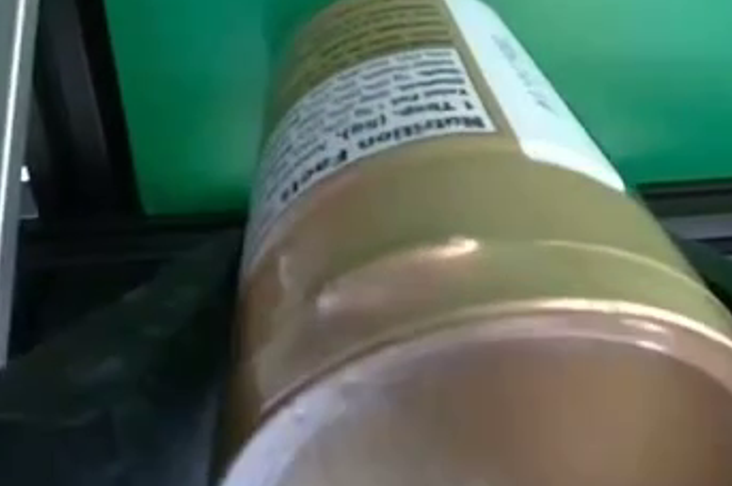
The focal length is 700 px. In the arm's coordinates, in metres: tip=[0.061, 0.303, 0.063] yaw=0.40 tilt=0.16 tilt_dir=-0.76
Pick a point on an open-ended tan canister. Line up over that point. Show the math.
Open-ended tan canister: pixel (504, 378)
Where the gripper would land: (461, 266)
Gap right in the image ≈ -0.003 m
Gap up in the image ≈ 0.021 m (measured in the arm's xy plane; from this camera angle, the point appears below the landing spot)
Image right, in the arm's axes = (cos(yaw), sin(yaw)) = (cos(0.40), sin(0.40)) = (0.921, 0.389)
Image up, in the arm's axes = (-sin(yaw), cos(yaw)) = (-0.389, 0.921)
Move = gap right · image right + gap up · image up = -0.003 · (0.921, 0.389) + 0.021 · (-0.389, 0.921) = (-0.011, 0.018) m
New position = tip + move = (0.061, 0.303) + (-0.011, 0.018) = (0.050, 0.321) m
Length of the move = √((-0.011)² + 0.018²) = 0.021 m
Lined up before moving (within 0.02 m)? 0.021 ≥ 0.02, so no
